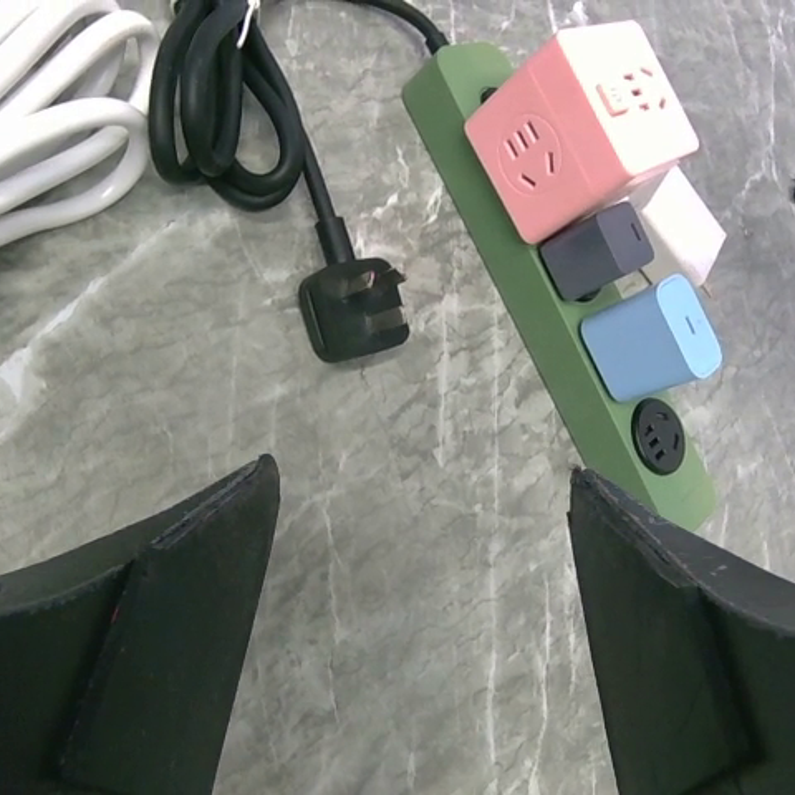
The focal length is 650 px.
If the image is turned a quarter turn counterclockwise, does the pink cube at (x=588, y=120) end up higher or lower than the green power strip at (x=441, y=98)? Higher
Suppose the green power strip at (x=441, y=98) was accidentally set down in the pink cube at (x=588, y=120)'s spot. To return it, should it go right or left in this view? Left
